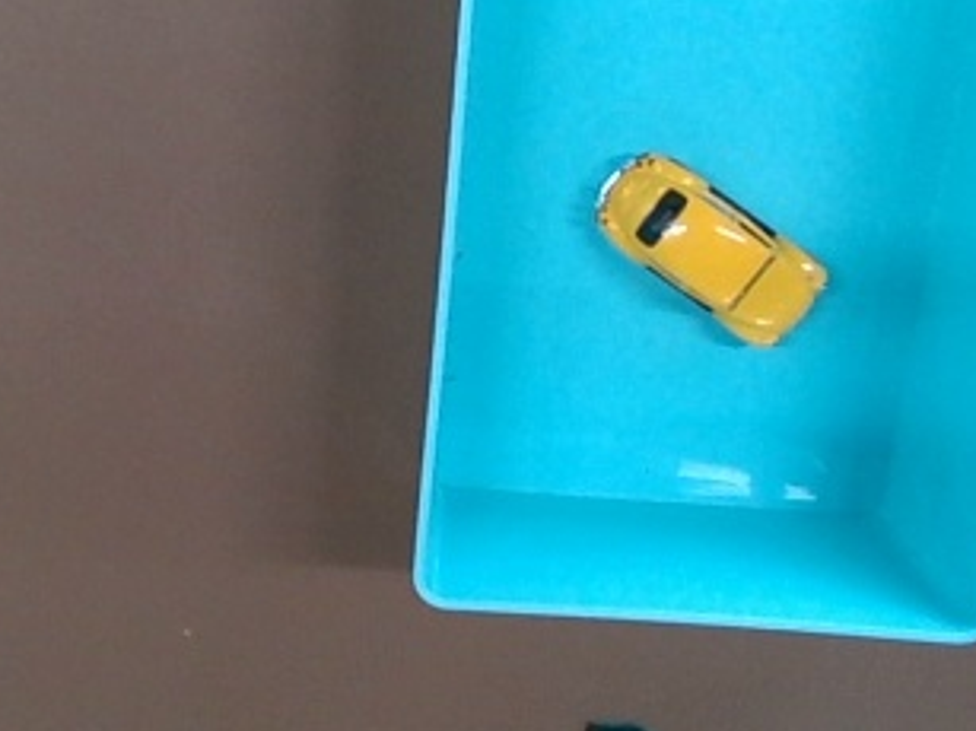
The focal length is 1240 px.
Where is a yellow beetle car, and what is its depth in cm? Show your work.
Pixel: (662, 211)
Endpoints: (611, 176), (803, 317)
Apparent span = sqrt((803 - 611)**2 + (317 - 176)**2) = 238 px
True span ~ 10.4 cm
Depth = focal length * true span / apparent span = 1240 * 10.4 / 238 = 54.2 cm
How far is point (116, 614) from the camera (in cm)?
62.8
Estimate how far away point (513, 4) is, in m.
0.54
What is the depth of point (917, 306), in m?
0.56
